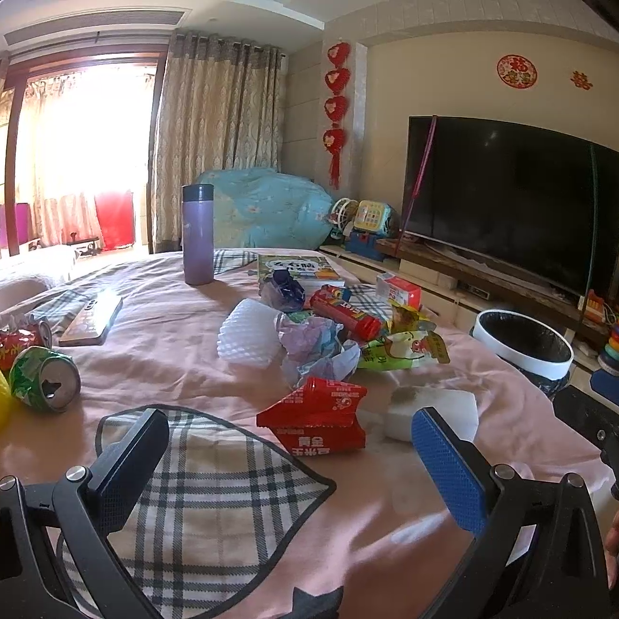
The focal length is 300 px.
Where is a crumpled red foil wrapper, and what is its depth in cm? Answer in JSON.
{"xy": [315, 419], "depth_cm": 21.3}
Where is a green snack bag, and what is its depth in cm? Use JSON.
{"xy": [401, 350], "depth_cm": 32.5}
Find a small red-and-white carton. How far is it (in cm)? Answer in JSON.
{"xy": [399, 290], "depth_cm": 48.3}
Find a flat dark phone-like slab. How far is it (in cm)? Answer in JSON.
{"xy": [94, 316], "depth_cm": 41.3}
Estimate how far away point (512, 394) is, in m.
0.282
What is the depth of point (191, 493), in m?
0.180
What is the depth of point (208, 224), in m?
0.526
